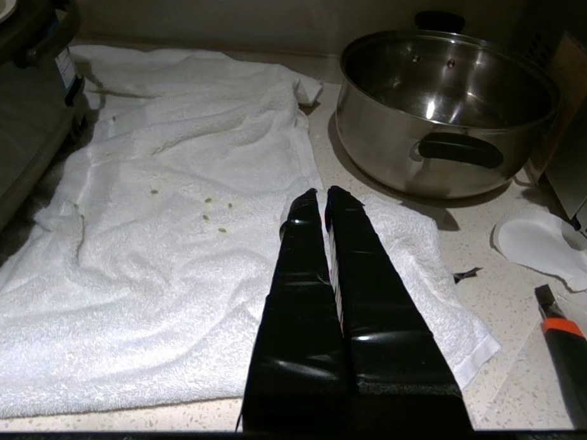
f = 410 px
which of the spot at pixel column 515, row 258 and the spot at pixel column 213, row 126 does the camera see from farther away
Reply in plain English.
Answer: Measured from the camera, the farther of the spot at pixel column 515, row 258 and the spot at pixel column 213, row 126 is the spot at pixel column 213, row 126.
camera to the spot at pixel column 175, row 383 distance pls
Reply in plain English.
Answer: The spot at pixel column 175, row 383 has a depth from the camera of 303 millimeters.
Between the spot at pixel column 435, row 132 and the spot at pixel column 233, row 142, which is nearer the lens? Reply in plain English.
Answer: Comparing how far the spot at pixel column 233, row 142 and the spot at pixel column 435, row 132 are from the camera, the nearer is the spot at pixel column 435, row 132.
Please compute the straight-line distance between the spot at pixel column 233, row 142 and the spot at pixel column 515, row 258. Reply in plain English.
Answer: The estimated distance from the spot at pixel column 515, row 258 to the spot at pixel column 233, row 142 is 359 millimeters.
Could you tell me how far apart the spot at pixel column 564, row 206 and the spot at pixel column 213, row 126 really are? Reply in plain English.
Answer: The segment joining the spot at pixel column 564, row 206 and the spot at pixel column 213, row 126 has a length of 437 millimeters.
